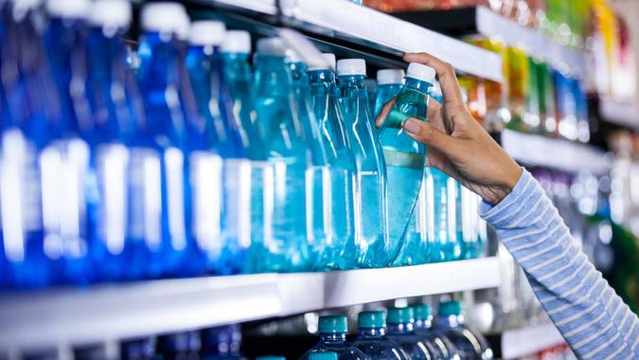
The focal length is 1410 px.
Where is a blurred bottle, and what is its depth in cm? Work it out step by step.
Position in the image: (282, 161)
Opposite edges: (273, 38), (292, 271)
Size in the image = √((292 − 273)² + (271 − 38)²) = 234 px
Actual size ≈ 22.3 cm
Distance = focal length × actual size ÷ size in the image = 1410 × 22.3 ÷ 234 = 134.4 cm
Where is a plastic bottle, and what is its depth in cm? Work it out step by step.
Position in the image: (211, 155)
Opposite edges: (204, 21), (226, 273)
Size in the image = √((226 − 204)² + (273 − 21)²) = 253 px
Actual size ≈ 22.7 cm
Distance = focal length × actual size ÷ size in the image = 1410 × 22.7 ÷ 253 = 126.5 cm
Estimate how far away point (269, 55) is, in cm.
136.7
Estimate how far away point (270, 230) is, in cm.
131.2
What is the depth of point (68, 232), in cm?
114.1
